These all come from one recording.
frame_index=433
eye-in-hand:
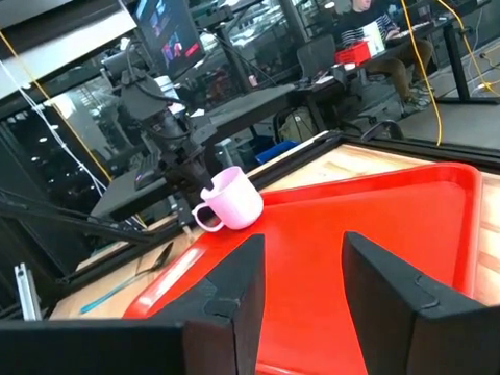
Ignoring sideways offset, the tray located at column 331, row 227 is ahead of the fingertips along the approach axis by 34.6 centimetres.
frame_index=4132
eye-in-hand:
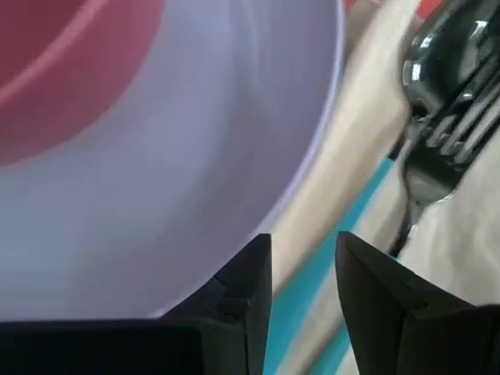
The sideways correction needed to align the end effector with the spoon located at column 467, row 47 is 7.2 centimetres to the right.
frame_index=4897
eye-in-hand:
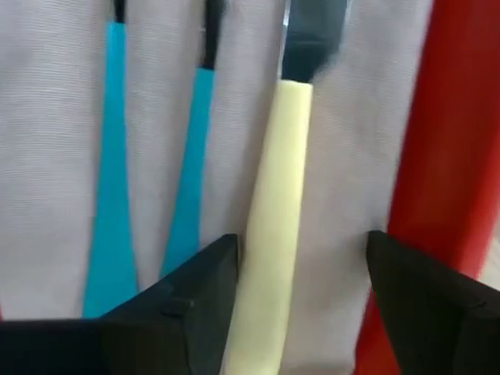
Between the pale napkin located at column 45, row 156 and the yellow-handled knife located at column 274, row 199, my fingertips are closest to the yellow-handled knife.
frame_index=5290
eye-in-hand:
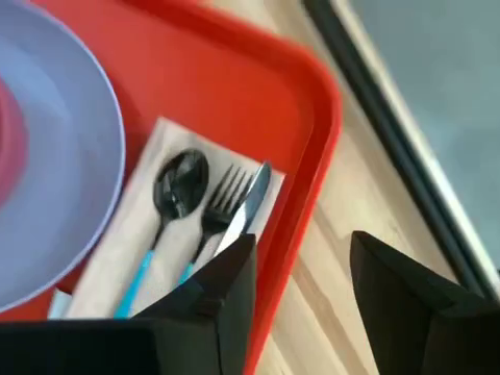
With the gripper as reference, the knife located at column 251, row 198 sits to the left.
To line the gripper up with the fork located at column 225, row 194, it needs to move 5.0 centimetres to the left.
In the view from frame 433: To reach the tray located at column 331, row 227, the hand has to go right.
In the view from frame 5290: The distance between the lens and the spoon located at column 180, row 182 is 27.5 centimetres.
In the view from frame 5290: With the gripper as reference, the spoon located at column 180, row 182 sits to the left.
